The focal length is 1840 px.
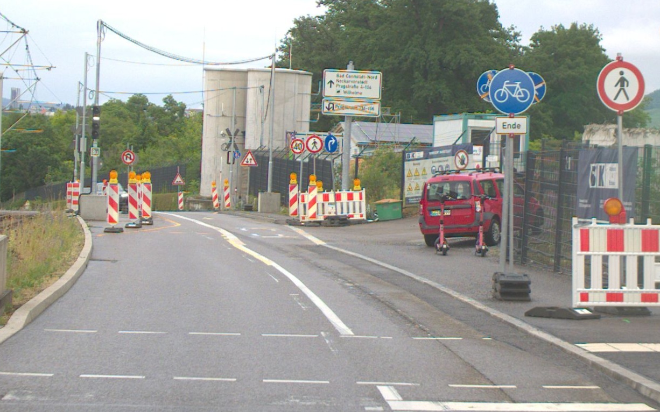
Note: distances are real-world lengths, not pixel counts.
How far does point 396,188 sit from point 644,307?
150 ft

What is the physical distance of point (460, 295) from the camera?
24.7 metres

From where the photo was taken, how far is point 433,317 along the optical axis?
20.8m

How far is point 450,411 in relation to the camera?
40.9 ft

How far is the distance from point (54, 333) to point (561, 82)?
8.79 meters

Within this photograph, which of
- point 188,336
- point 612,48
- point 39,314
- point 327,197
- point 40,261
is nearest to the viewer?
point 188,336

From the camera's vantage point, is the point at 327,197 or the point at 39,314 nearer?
the point at 39,314

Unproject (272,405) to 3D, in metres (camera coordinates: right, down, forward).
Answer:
(-0.40, 1.35, 12.58)

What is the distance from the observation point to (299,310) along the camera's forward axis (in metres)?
21.5

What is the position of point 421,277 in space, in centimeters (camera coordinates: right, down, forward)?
(141, 110, 2840)

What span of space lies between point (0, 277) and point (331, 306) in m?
4.77

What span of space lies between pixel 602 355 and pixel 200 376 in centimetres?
388

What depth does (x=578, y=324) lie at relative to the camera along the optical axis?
2007cm

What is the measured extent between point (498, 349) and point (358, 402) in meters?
4.56

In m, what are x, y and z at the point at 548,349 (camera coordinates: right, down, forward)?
(2.02, 1.32, 17.09)

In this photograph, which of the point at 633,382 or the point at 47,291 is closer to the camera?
the point at 633,382

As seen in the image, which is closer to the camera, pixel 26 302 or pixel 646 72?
pixel 26 302

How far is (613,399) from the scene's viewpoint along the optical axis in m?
13.3

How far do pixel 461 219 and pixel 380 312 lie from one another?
1696 centimetres

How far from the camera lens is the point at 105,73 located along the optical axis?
255 ft

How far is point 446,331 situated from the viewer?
62.8 feet

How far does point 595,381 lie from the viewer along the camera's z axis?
47.8ft

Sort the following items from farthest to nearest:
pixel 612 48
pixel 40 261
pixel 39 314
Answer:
pixel 40 261
pixel 612 48
pixel 39 314
